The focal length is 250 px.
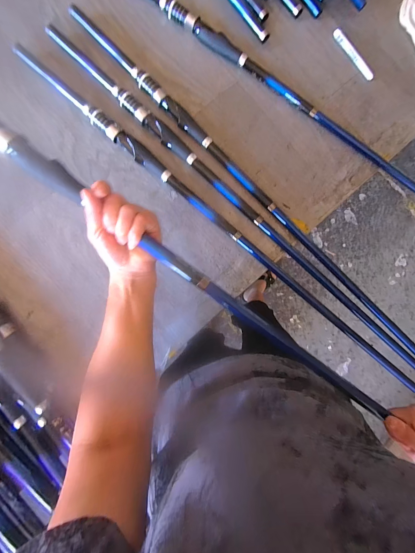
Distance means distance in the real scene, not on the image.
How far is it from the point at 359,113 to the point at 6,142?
0.602 meters

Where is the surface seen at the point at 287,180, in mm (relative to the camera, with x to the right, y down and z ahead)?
(157, -193, 470)

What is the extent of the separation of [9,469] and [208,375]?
355 millimetres

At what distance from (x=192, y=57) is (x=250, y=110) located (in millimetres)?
147

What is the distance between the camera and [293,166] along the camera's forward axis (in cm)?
47.0

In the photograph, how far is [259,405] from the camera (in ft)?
0.990

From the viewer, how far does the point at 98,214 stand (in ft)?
0.931

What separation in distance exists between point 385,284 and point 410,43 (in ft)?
3.667

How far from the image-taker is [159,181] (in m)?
0.452

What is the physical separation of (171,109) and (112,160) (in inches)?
5.59

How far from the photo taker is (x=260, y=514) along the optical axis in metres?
0.173

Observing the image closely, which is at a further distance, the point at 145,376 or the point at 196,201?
the point at 196,201

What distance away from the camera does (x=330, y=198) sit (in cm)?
47.7

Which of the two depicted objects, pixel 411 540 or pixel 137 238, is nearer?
pixel 411 540

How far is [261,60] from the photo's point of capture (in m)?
0.459

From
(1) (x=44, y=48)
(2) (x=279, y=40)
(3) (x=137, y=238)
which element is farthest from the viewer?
(2) (x=279, y=40)

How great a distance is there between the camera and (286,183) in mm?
470

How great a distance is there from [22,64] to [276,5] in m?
0.489

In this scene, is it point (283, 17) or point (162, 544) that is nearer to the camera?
point (162, 544)

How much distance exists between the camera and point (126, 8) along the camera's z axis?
1.402ft

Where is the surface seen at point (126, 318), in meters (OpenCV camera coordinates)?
(-0.098, 0.047, 0.317)

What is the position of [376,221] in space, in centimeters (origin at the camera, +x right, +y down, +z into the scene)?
(91.1, -31.1, 129.9)

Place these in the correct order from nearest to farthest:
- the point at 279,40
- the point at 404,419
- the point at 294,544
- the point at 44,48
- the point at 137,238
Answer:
the point at 294,544 → the point at 137,238 → the point at 404,419 → the point at 44,48 → the point at 279,40
